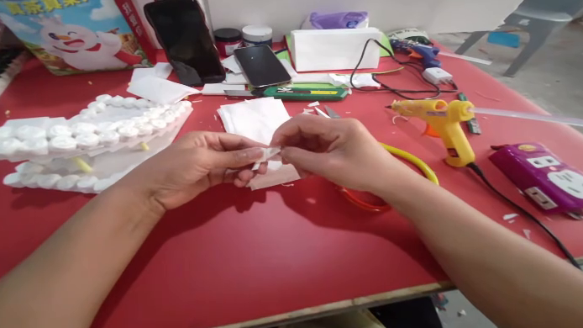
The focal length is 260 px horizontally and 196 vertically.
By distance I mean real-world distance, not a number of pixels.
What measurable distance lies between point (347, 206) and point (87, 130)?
299 mm

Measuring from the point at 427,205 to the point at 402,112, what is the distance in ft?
0.646

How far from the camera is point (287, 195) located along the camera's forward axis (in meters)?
0.309

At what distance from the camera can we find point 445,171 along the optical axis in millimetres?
342

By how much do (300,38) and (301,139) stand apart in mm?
288

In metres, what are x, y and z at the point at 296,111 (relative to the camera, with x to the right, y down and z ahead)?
(0.007, -0.109, 0.388)

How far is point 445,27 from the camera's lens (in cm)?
57.1

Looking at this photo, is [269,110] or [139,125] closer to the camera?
[139,125]

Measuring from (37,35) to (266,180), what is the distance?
0.426 meters

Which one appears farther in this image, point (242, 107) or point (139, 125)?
point (242, 107)

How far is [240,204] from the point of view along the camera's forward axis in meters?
0.296

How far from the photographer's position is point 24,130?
0.745 ft

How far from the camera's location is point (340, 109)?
0.397 meters

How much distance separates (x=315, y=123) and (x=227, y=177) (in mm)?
127

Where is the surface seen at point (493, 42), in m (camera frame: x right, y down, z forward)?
(1.663, -1.319, 2.029)

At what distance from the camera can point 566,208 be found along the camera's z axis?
0.303 meters

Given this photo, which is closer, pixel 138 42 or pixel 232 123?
pixel 232 123

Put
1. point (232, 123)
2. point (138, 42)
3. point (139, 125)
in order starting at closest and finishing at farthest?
point (139, 125), point (232, 123), point (138, 42)

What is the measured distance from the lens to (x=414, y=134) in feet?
1.236

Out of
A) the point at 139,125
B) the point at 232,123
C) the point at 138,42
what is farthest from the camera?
the point at 138,42

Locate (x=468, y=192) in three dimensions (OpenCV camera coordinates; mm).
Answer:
(201, 38, 328)

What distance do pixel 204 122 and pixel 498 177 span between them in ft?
1.289

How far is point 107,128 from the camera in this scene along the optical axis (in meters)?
0.270
